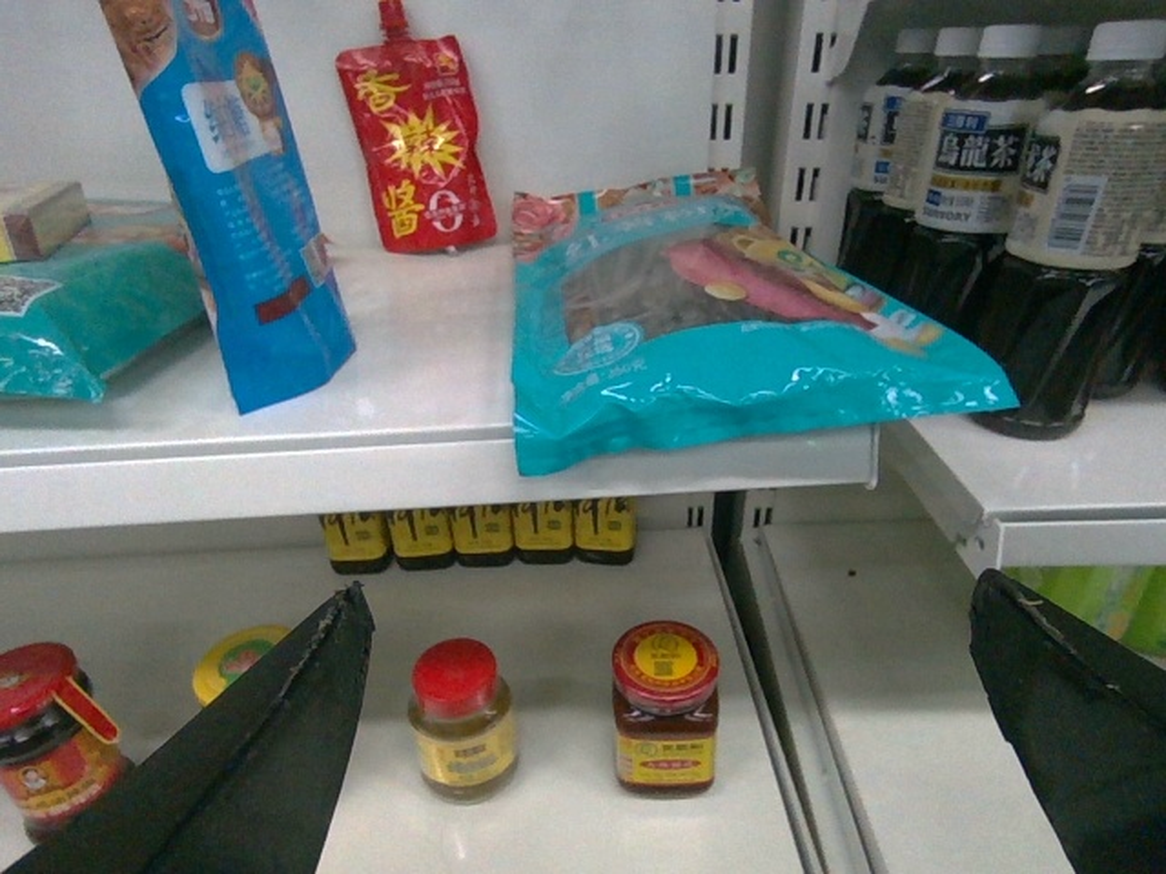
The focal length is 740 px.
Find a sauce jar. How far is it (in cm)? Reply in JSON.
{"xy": [665, 665], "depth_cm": 47.7}
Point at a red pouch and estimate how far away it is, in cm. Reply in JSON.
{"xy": [407, 86], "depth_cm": 54.7}
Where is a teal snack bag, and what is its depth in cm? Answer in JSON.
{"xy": [195, 59], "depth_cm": 29.2}
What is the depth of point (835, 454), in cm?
31.6
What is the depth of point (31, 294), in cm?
32.9
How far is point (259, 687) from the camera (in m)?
0.08
